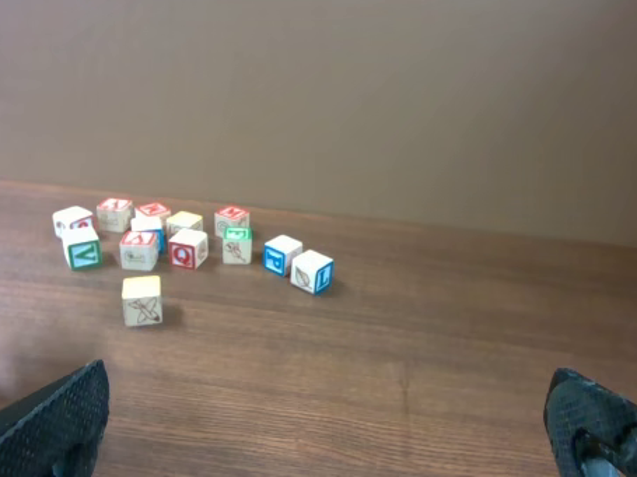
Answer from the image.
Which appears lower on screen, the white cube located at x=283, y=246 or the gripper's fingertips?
the gripper's fingertips

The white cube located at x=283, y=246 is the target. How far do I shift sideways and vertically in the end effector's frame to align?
left 2 inches and down 6 inches

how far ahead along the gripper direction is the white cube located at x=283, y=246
14 inches

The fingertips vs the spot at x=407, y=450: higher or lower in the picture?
higher

